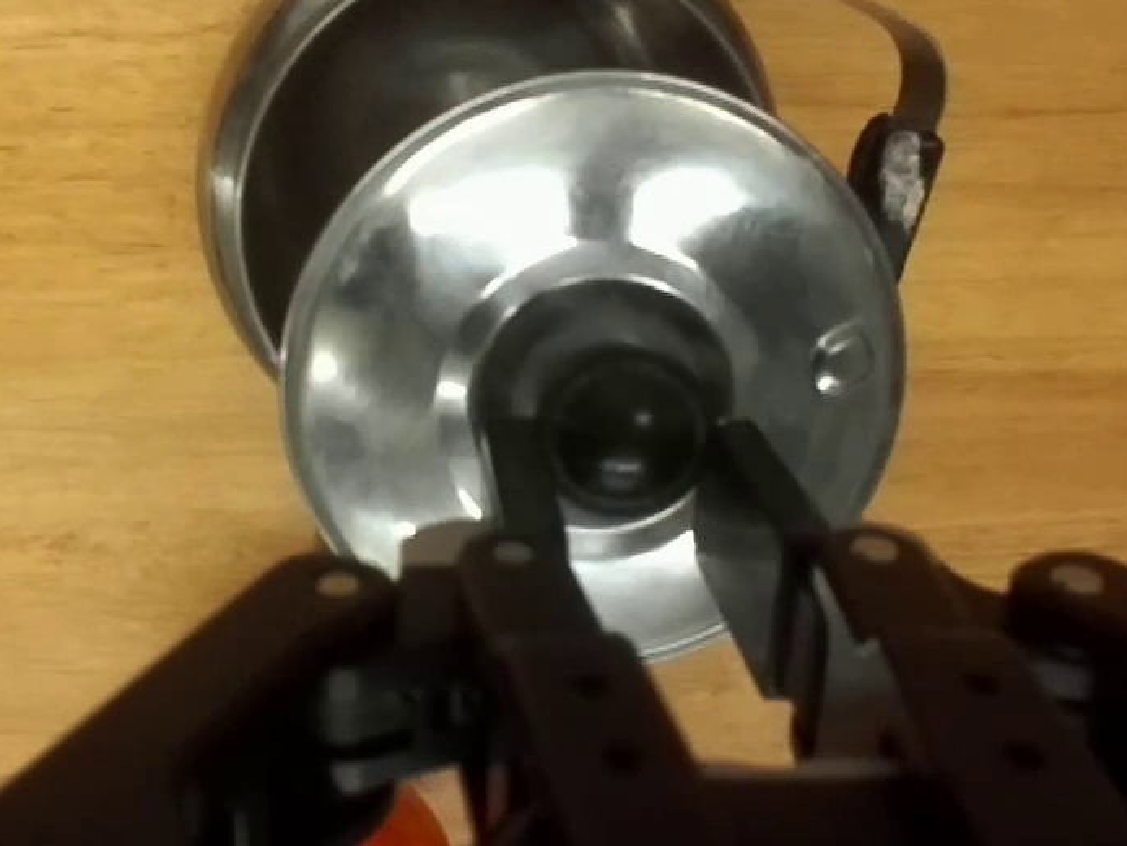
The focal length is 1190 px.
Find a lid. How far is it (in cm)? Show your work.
Position in the image: (604, 212)
Opposite edges: (283, 343), (893, 277)
Apparent size = √((893 - 283)² + (343 - 277)²) = 614 px
Physical size ≈ 9.2 cm
Distance = focal length · physical size / apparent size = 1190 · 9.2 / 614 = 17.8 cm
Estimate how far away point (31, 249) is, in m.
0.282
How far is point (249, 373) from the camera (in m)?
0.298
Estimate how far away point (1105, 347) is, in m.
0.311
